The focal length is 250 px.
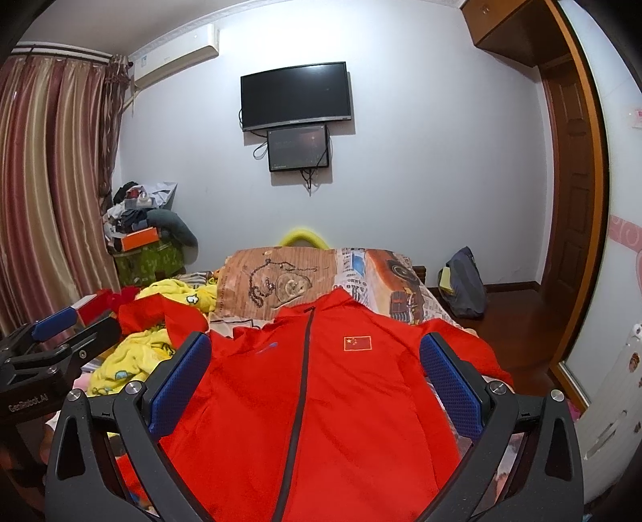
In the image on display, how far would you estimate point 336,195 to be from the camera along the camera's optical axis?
5.070 ft

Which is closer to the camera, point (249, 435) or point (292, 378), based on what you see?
point (249, 435)

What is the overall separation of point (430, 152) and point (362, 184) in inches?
20.70

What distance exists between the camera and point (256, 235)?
1.695 metres

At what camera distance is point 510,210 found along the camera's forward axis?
4.575 ft

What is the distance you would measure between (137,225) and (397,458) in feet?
5.577

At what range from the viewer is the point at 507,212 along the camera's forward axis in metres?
1.403

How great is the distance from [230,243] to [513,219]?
2197 millimetres

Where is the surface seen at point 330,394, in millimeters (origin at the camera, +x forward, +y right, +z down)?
(348, 27, 204)

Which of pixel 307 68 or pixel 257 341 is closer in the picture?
pixel 257 341

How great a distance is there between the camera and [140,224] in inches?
50.73

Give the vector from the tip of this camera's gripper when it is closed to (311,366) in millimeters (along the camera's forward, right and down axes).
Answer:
(300, -3, 152)

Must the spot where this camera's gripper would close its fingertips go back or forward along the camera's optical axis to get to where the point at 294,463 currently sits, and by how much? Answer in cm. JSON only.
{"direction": "forward", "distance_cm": 7.7}

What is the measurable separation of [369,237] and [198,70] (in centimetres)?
184.4

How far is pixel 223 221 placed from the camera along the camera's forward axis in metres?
1.680

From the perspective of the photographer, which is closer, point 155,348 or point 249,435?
point 249,435

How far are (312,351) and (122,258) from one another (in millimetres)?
1604

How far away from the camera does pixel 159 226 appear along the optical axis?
1.430 metres

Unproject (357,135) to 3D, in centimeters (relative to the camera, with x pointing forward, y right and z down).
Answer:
(139.1, 28.4, -82.3)

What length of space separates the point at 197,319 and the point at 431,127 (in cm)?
167.7

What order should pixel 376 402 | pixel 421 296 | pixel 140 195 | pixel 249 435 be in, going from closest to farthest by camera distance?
1. pixel 249 435
2. pixel 376 402
3. pixel 421 296
4. pixel 140 195

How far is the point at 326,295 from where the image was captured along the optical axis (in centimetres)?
68.8

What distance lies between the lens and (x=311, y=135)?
1359 millimetres

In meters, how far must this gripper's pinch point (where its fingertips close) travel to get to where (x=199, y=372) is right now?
0.064

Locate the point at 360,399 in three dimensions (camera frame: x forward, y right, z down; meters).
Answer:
(0.327, 0.072, 0.204)

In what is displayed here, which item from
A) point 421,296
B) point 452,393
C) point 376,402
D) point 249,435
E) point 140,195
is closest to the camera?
point 452,393

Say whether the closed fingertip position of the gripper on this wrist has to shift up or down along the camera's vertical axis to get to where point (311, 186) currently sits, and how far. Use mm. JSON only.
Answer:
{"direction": "up", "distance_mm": 546}
